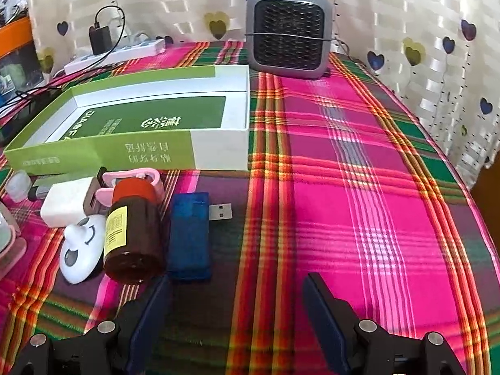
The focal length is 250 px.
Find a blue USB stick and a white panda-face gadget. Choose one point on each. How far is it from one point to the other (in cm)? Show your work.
Blue USB stick: pixel (190, 238), depth ≈ 13.0 cm
White panda-face gadget: pixel (82, 248), depth ≈ 11.4 cm
Gap in the image plane ≈ 5.7 cm
Depth gap = 13.0 − 11.4 = 1.6 cm
Distance = √(gap in the image plane² + depth gap²) = √(5.7² + 1.6²) = 5.9 cm
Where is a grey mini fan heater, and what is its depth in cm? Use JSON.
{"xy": [287, 35], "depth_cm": 25.8}
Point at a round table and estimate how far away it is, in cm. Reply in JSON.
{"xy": [378, 201], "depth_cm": 15.8}
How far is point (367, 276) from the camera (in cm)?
12.3
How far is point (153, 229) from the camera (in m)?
0.12
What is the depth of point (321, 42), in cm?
25.7
